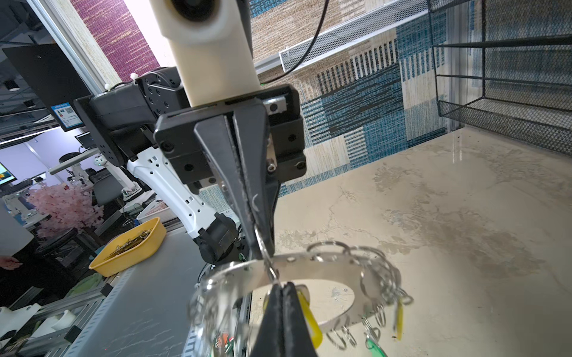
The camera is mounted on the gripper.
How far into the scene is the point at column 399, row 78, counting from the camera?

24.9 in or so.

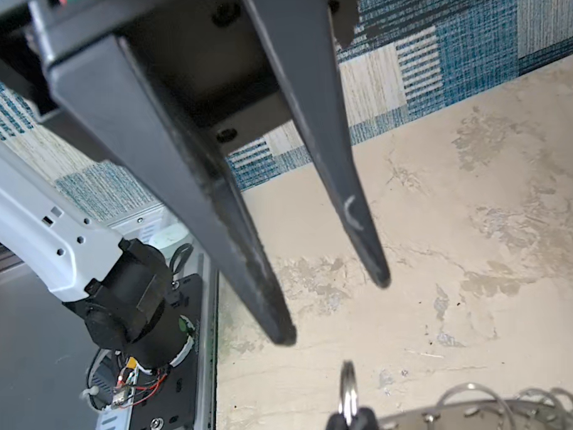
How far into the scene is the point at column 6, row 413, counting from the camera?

22.7 in or so.

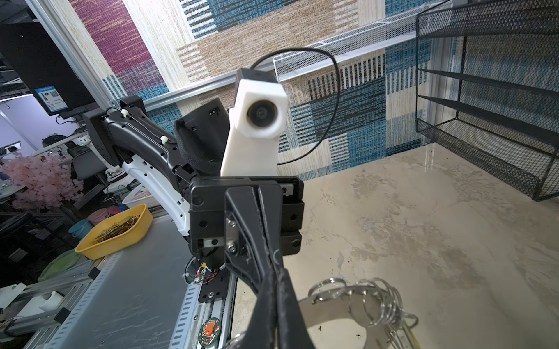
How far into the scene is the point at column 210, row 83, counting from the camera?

23.7 in or so.

